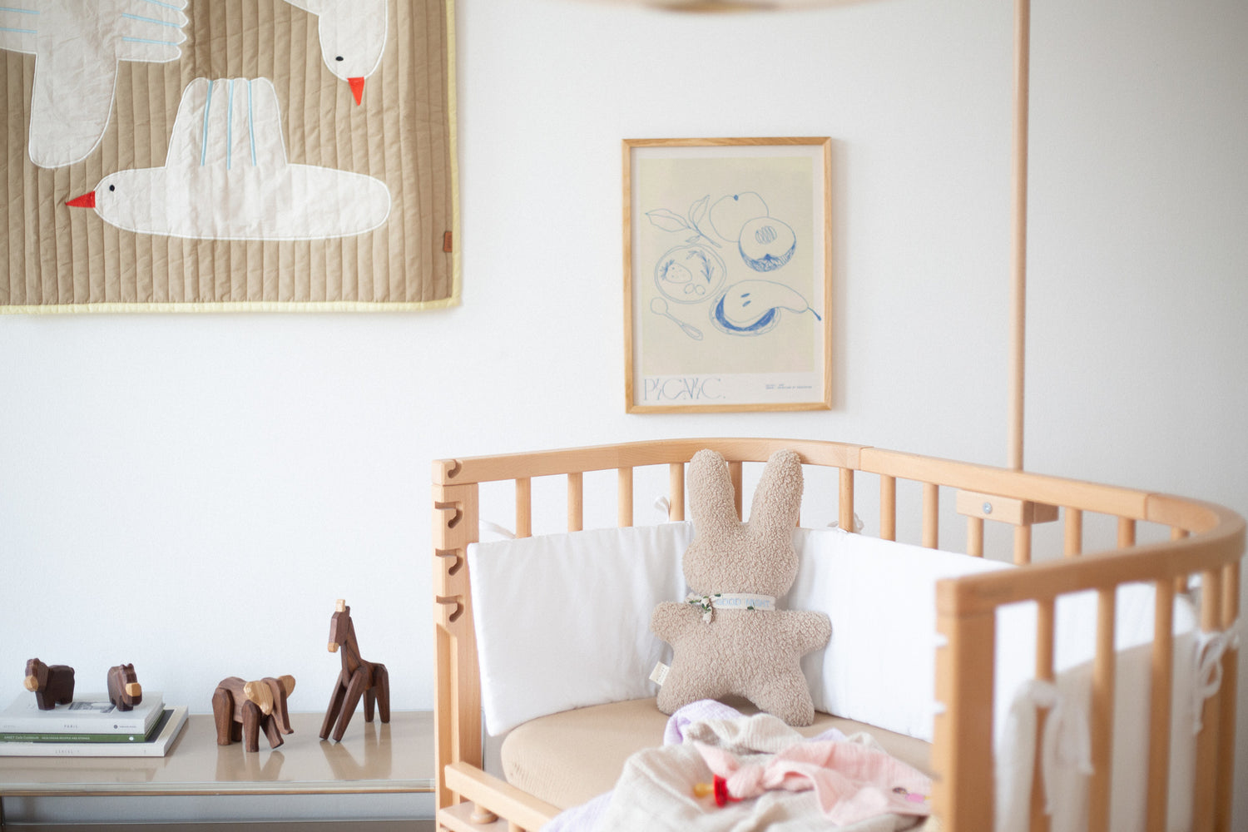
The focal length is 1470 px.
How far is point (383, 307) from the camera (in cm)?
250.4
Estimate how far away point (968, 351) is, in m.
2.566
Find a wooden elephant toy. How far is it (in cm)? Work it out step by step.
Position in the image: (252, 710)
Opposite edges: (215, 720), (294, 689)
Apparent size = sqrt((294 - 215)^2 + (720 - 689)^2) = 85 px
Real size: about 13.7 cm
Distance = focal length * real size / apparent size = 1470 * 13.7 / 85 = 236.9 cm
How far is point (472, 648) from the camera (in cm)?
202.1
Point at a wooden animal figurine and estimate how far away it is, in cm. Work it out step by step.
Position in the image: (354, 677)
Opposite edges: (341, 739), (342, 599)
Apparent size = sqrt((342 - 341)^2 + (739 - 599)^2) = 140 px
Real size: about 22.8 cm
Distance = focal length * real size / apparent size = 1470 * 22.8 / 140 = 239.4 cm
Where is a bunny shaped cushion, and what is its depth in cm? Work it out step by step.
Position in the image: (740, 597)
Opposite edges: (723, 458), (740, 695)
Apparent size = sqrt((740 - 723)^2 + (695 - 458)^2) = 238 px
Real size: about 33.0 cm
Distance = focal length * real size / apparent size = 1470 * 33.0 / 238 = 203.8 cm
